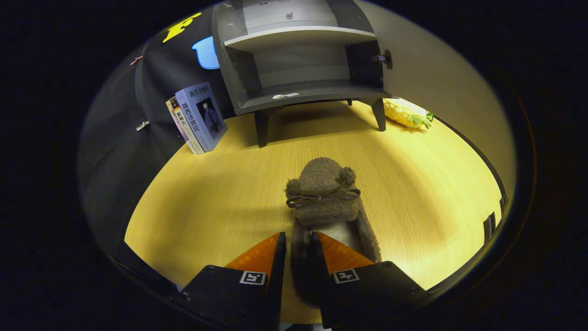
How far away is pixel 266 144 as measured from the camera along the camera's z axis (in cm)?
39.6

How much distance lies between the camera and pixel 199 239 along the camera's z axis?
194 millimetres

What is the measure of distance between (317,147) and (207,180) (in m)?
0.280

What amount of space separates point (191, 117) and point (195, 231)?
358mm

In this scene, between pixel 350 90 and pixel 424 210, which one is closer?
pixel 424 210

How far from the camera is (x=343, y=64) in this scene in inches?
16.72

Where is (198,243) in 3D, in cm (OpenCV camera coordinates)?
(-17.2, 14.2, 18.8)

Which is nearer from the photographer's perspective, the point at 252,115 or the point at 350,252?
the point at 350,252

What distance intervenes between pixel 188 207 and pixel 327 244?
0.296 meters

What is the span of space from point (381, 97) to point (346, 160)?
19.5cm

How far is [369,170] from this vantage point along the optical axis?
27.1cm

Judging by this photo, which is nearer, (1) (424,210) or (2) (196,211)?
(1) (424,210)

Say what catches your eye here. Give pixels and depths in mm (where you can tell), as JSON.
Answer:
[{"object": "yellow pineapple-like plush toy", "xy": [406, 113], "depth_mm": 317}, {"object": "wooden tabletop", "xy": [220, 202], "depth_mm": 257}, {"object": "dark grey shoe cabinet", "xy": [298, 69], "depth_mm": 447}, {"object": "brown fuzzy shoe", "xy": [324, 195]}]

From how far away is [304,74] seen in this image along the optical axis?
46.4 cm

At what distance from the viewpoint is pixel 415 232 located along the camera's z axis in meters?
0.161

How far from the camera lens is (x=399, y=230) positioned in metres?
0.173

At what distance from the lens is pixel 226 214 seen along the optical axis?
0.237 meters

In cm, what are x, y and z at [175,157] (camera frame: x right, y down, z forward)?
(-48.6, -6.2, 44.9)
